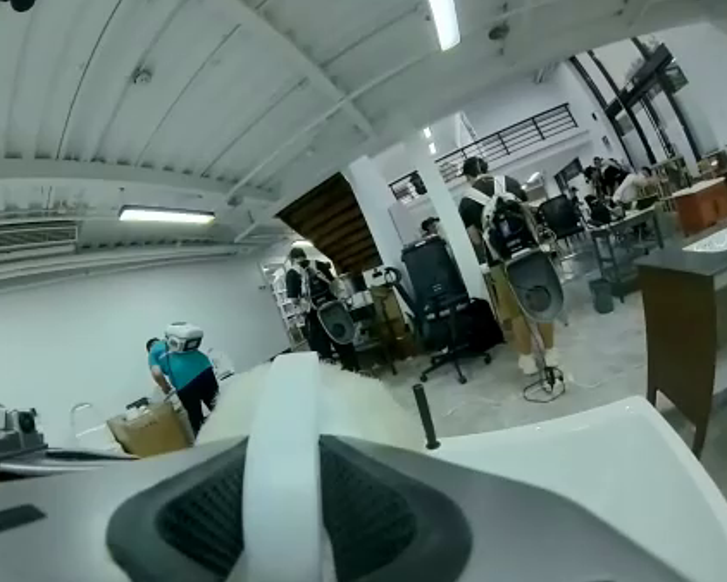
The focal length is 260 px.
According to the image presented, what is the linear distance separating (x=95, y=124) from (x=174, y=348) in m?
2.030

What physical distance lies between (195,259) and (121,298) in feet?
4.501

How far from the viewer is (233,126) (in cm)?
194.4

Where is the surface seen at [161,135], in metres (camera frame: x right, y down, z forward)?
(-1.556, -1.329, 1.534)

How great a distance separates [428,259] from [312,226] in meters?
2.115

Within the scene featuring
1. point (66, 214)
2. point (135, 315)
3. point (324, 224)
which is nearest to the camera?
point (66, 214)

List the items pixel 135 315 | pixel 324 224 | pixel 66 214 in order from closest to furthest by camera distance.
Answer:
pixel 66 214, pixel 135 315, pixel 324 224

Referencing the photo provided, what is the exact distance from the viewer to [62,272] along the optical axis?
67.11 inches

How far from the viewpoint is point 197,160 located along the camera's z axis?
2.093m

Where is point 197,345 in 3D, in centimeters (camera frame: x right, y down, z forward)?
(-162.9, 54.0, 219.4)

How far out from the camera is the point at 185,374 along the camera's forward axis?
1.976 m

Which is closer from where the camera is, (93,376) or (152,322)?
(93,376)

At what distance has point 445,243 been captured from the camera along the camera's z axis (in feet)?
10.964

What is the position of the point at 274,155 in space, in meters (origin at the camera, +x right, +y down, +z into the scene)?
(-0.828, -1.374, 2.347)

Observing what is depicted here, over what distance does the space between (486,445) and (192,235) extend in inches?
162.98

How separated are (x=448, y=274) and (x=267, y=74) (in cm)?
279.2

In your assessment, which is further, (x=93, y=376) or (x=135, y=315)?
(x=135, y=315)

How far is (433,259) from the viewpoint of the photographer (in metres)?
3.276

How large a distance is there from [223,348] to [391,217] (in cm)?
358.7

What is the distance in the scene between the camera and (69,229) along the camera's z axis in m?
1.449

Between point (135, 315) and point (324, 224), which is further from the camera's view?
point (324, 224)

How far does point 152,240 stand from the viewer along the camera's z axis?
2838 millimetres

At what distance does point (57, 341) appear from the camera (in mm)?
1544
